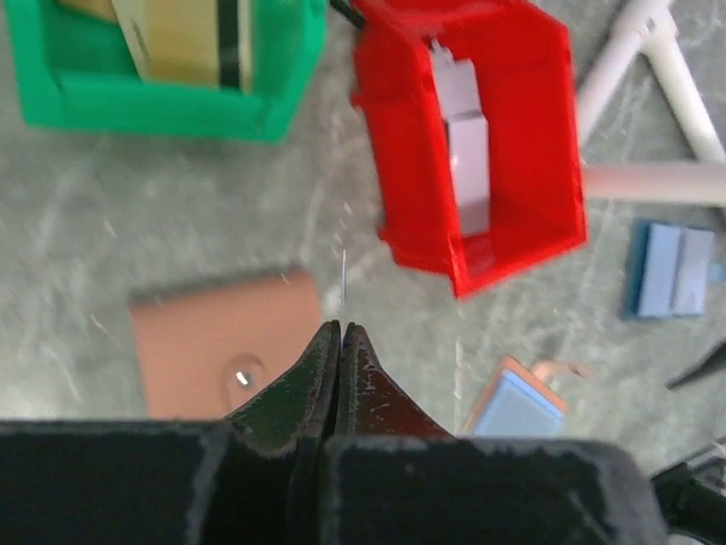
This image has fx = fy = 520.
Q1. How far into the scene is the surface at (261, 97), counting from the camera?
A1. Roughly 26.0 cm

Q2. The surface at (575, 419) is further than the surface at (505, 132) by how much?
A2. Roughly 13.8 cm

Q3. How far into the scene is the surface at (124, 313), counting from the camera?
A3. Roughly 28.2 cm

Q4. From where this photo was taken, how far away is the surface at (615, 319)?
A4. Roughly 51.7 cm

Q5. Which is the more distant of the surface at (671, 184) and the surface at (383, 421)?
A5. The surface at (671, 184)

